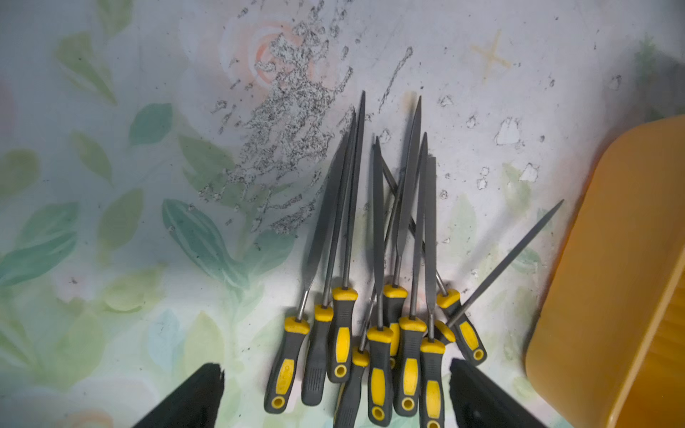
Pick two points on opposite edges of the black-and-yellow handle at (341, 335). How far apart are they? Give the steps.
Real size ≈ 5.9 cm
Endpoints: (338, 383), (345, 289)
Apparent size = √((345 − 338)² + (383 − 289)²) = 94 px
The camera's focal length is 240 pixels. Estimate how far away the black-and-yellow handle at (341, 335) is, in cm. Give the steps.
Distance from the camera = focal length × real size ÷ apparent size = 240 × 5.9 ÷ 94 = 15.1 cm
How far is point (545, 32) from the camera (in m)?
0.160
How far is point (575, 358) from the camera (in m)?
0.165
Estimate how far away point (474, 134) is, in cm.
16.3
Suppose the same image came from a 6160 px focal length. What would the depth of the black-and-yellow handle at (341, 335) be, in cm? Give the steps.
Distance from the camera = focal length × real size ÷ apparent size = 6160 × 5.9 ÷ 94 = 386.6 cm
